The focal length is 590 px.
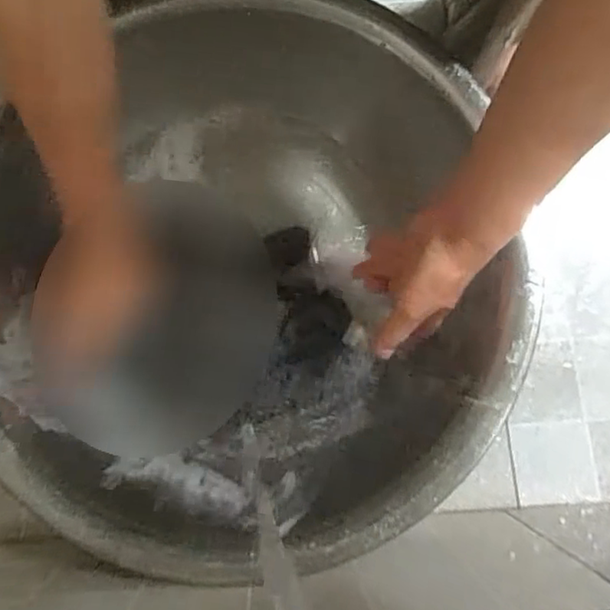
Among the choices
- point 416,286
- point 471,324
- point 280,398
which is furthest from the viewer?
point 280,398

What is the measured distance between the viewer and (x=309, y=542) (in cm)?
43.8

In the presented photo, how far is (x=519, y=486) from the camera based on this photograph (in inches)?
23.14

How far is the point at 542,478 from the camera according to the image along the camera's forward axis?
589mm

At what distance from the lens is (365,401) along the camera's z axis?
21.91 inches

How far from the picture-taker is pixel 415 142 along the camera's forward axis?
0.572 metres

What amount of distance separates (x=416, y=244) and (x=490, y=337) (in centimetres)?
13.7

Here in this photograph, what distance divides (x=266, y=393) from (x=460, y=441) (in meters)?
0.186

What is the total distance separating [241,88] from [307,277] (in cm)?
20.5

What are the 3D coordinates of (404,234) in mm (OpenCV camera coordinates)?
(95, -70, 577)

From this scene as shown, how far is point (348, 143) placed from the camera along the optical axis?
58.8 centimetres

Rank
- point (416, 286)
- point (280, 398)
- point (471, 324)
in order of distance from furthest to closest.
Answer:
point (280, 398)
point (471, 324)
point (416, 286)

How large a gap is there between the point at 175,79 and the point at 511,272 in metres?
0.364

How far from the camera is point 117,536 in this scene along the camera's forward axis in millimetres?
431

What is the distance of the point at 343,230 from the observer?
59.0 cm

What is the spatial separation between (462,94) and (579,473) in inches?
14.36

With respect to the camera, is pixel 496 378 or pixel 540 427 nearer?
pixel 496 378

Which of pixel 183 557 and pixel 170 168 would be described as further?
pixel 170 168

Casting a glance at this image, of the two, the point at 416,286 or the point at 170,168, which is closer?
the point at 416,286

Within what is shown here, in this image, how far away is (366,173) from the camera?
0.587m

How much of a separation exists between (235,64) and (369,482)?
16.20 inches

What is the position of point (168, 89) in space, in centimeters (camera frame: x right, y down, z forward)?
(-13.8, -21.7, 56.4)

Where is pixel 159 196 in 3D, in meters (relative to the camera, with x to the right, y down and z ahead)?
(-0.144, -0.108, 0.570)
